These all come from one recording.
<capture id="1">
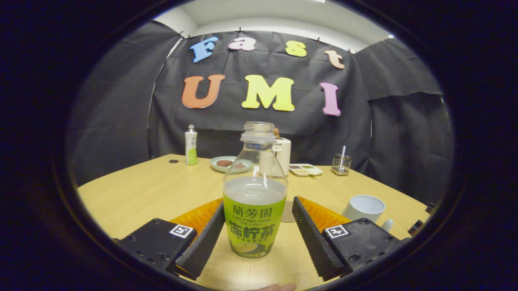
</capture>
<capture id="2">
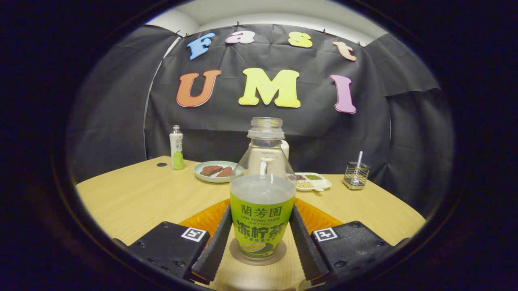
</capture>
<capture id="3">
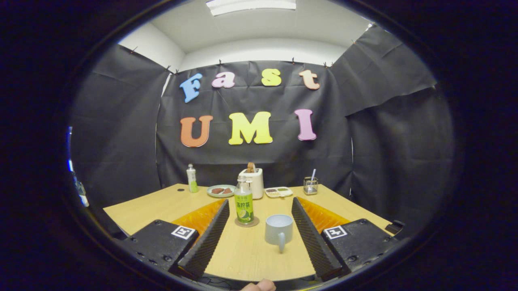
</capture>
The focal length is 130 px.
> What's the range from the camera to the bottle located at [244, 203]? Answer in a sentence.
From the viewpoint of this photo, the bottle located at [244, 203] is 40.2 centimetres away.
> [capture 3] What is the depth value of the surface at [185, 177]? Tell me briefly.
The surface at [185, 177] is at a depth of 96.7 centimetres.
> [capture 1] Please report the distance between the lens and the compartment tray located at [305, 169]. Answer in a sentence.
The distance from the camera to the compartment tray located at [305, 169] comes out to 59.0 centimetres.
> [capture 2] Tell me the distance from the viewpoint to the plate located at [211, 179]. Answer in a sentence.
Looking through the camera, the plate located at [211, 179] is about 40.3 centimetres away.
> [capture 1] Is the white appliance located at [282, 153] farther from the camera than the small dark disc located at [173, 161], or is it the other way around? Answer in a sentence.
Seen from the camera, of the white appliance located at [282, 153] and the small dark disc located at [173, 161] the further one is the small dark disc.
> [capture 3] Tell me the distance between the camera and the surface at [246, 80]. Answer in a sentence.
The surface at [246, 80] has a depth from the camera of 105.4 centimetres.
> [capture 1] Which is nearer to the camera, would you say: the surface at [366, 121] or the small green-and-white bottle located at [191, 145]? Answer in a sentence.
Comparing how far the surface at [366, 121] and the small green-and-white bottle located at [191, 145] are from the camera, the nearer is the small green-and-white bottle located at [191, 145].
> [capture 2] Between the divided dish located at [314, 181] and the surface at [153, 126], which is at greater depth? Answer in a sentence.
Of the divided dish located at [314, 181] and the surface at [153, 126], the camera is farther from the surface at [153, 126].
